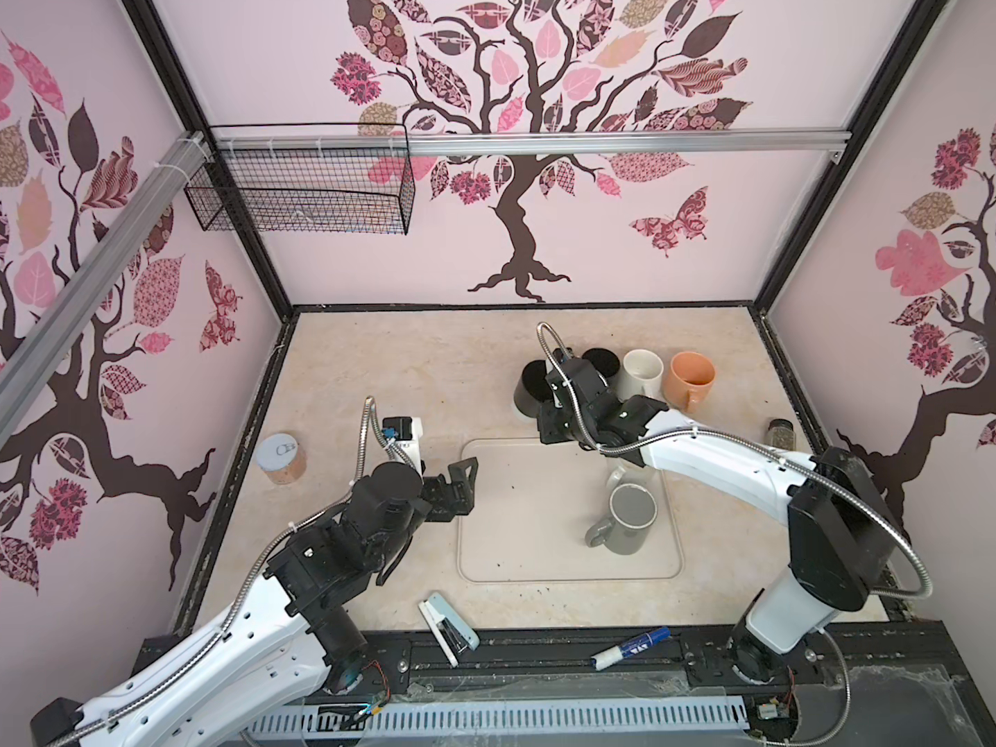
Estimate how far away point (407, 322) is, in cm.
121.9
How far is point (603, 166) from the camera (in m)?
1.018
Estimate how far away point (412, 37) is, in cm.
81.8
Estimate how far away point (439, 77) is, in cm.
87.0
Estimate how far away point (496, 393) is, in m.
1.083
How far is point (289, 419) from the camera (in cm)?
103.6
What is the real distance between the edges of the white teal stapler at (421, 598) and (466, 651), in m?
0.101
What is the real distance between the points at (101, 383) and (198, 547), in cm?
37.5
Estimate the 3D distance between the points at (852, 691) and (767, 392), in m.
0.542
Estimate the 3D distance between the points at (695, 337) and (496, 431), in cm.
52.7
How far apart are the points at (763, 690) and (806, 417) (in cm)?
57.1
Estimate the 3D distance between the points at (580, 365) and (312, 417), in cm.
63.2
